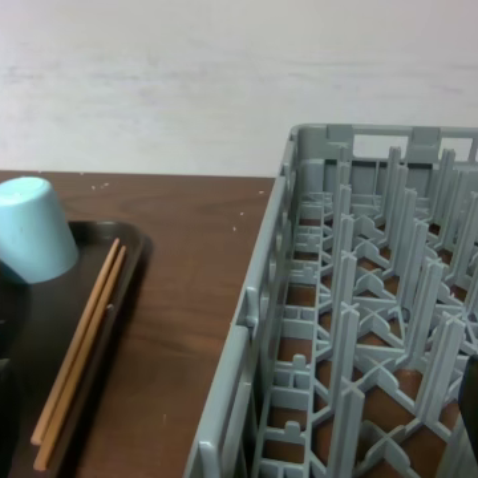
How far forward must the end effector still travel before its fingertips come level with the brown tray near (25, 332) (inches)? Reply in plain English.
8.5 in along the approach axis.
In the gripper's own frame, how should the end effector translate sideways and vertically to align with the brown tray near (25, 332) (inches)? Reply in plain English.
Move the gripper 7.0 in to the left and 5.8 in down.
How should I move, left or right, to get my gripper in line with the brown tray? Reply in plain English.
The brown tray? left.
